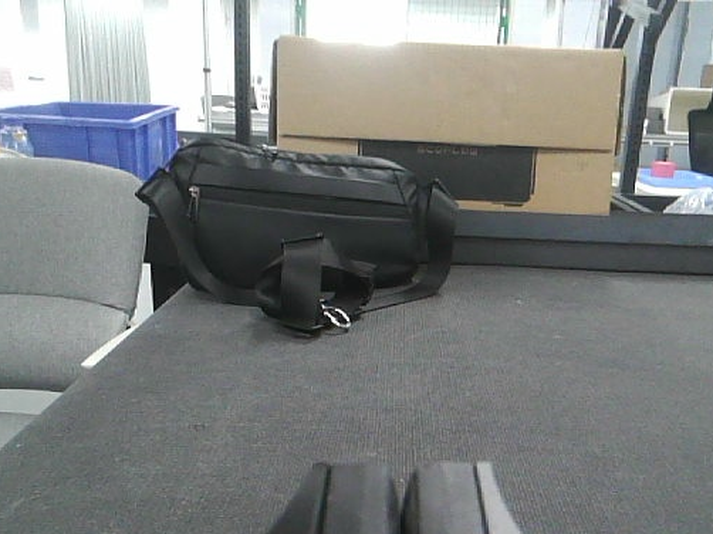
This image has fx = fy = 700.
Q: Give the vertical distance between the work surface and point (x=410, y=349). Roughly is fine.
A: It's 0 centimeters up.
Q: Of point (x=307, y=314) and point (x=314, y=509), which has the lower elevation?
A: It's point (x=307, y=314).
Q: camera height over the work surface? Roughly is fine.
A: It's 23 centimeters up.
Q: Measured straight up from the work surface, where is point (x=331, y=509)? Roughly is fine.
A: It's 18 centimeters up.
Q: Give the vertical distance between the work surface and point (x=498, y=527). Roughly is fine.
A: It's 18 centimeters up.
